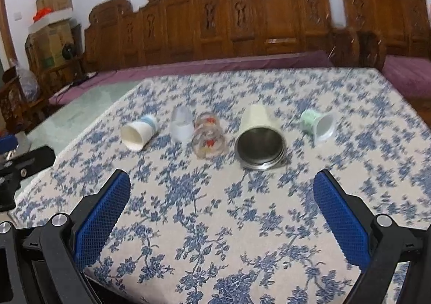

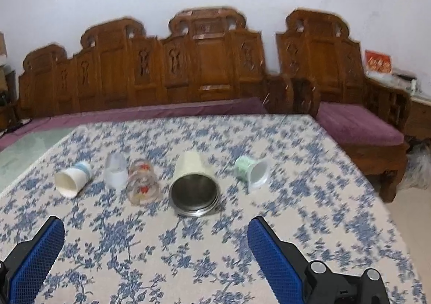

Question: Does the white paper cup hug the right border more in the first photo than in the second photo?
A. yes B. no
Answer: A. yes

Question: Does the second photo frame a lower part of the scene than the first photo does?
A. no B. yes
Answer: A. no

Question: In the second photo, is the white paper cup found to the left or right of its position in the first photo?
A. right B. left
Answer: B. left

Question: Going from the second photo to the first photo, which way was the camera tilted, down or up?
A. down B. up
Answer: A. down

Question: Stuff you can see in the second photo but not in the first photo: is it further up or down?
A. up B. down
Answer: A. up

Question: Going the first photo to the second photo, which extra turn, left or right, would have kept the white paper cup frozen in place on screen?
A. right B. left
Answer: B. left

